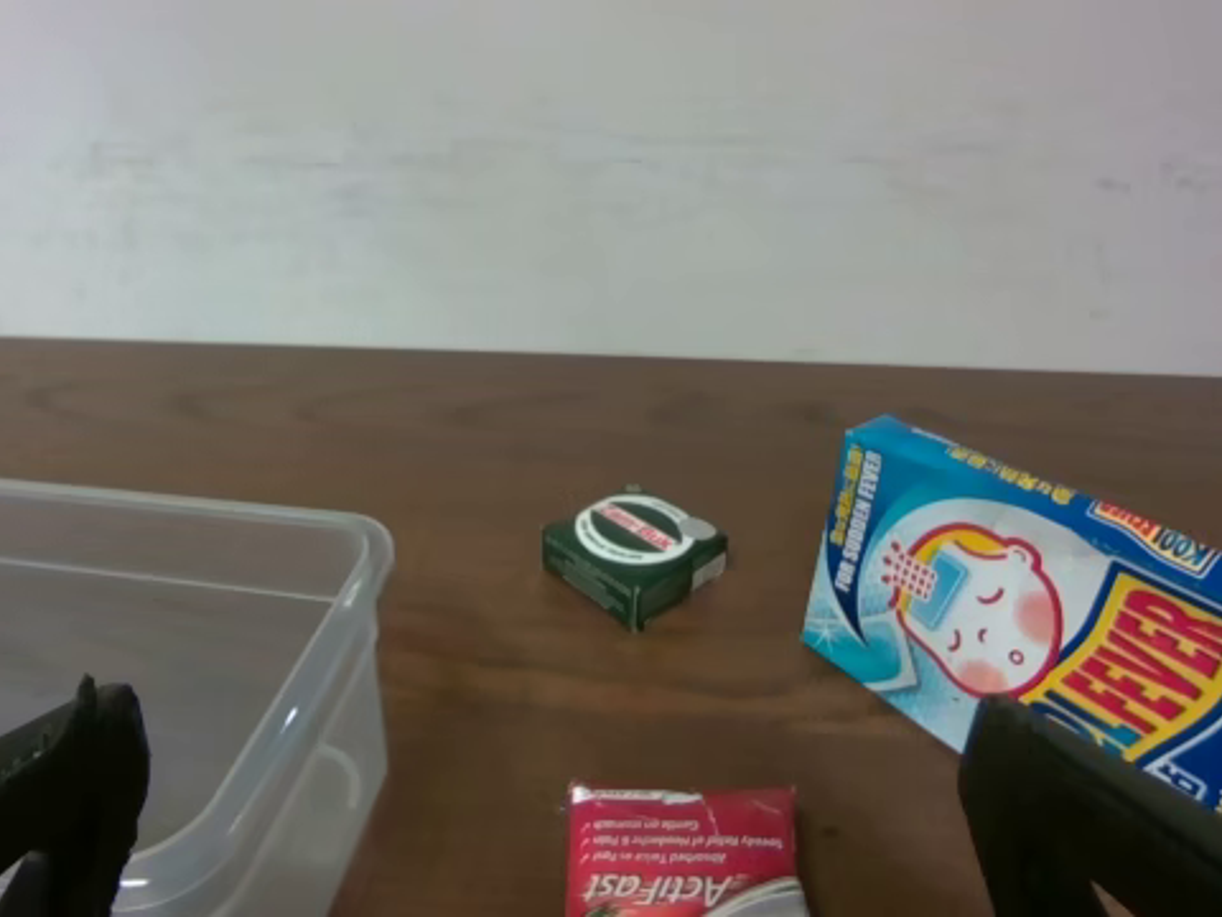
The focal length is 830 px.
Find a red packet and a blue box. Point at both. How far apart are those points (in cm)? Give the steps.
Red packet: pixel (681, 854), depth ≈ 23.1 cm
Blue box: pixel (1004, 587), depth ≈ 27.1 cm
Gap in the image plane ≈ 13.2 cm
Depth gap = 27.1 - 23.1 = 4.0 cm
Total distance = √(gap in the image plane² + depth gap²) = √(13.2² + 4.0²) = 13.8 cm
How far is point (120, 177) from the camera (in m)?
0.602
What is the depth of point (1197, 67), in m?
0.487
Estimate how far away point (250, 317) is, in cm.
64.4
